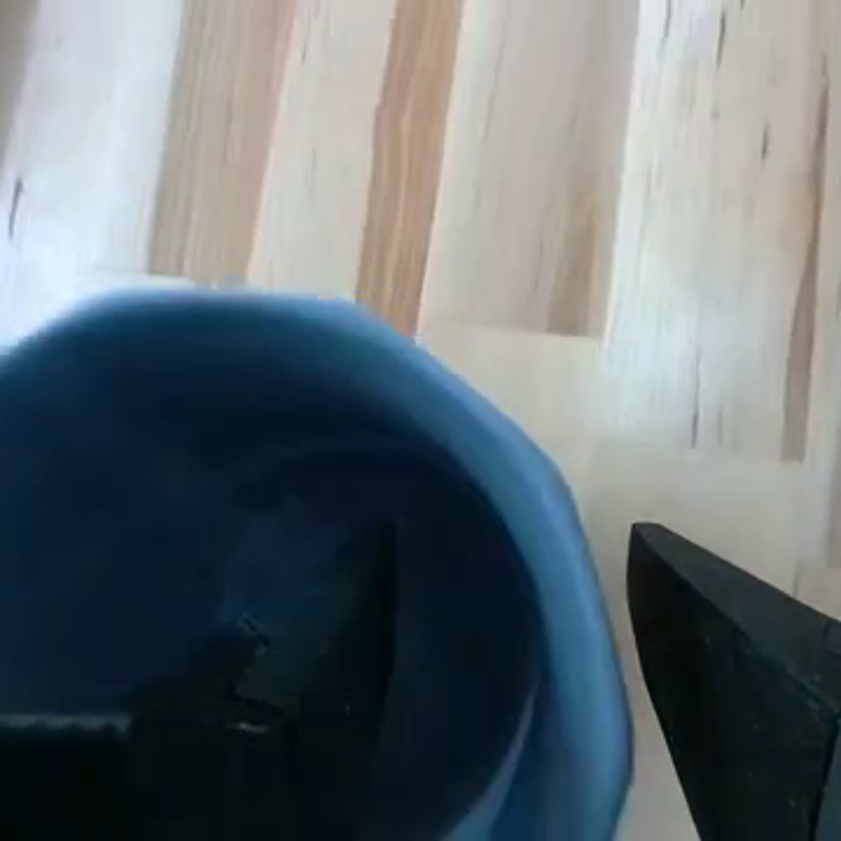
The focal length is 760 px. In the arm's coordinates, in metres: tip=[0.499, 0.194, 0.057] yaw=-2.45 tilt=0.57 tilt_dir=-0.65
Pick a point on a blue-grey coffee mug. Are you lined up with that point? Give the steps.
Blue-grey coffee mug: at (40, 575)
Spot straight below the gripper: (539, 567)
Error right in the image ≈ -0.066 m
Error up in the image ≈ -0.003 m
Image right, in the arm's axes = (cos(yaw), sin(yaw)) = (cos(-2.45), sin(-2.45)) = (-0.770, -0.638)
Image up, in the arm's axes = (-sin(yaw), cos(yaw)) = (0.638, -0.770)
Move = error right * image right + error up * image up = -0.066 * (-0.770, -0.638) + (-0.003) * (0.638, -0.770) = (0.049, 0.044) m
New position = tip + move = (0.499, 0.194) + (0.049, 0.044) = (0.548, 0.238) m
Distance to move = sqrt(0.049^2 + 0.044^2) = 0.066 m
Lined up (within 0.02 m)? 0.066 >= 0.02, so no
